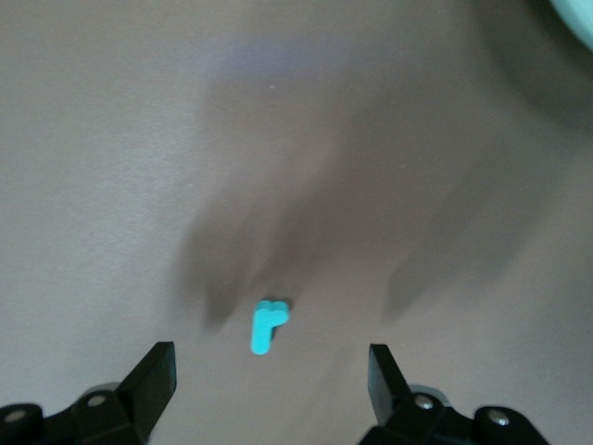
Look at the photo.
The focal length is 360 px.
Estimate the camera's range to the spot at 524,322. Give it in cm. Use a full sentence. From where the picture was taken, the spot at 524,322 is about 19.1cm away.
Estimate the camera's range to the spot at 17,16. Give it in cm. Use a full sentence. From where the picture was taken, the spot at 17,16 is about 13.9cm away.
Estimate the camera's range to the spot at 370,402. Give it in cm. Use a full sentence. From where the picture was taken, the spot at 370,402 is about 19.8cm away.
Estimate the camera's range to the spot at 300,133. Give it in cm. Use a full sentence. From where the picture was taken, the spot at 300,133 is about 15.7cm away.
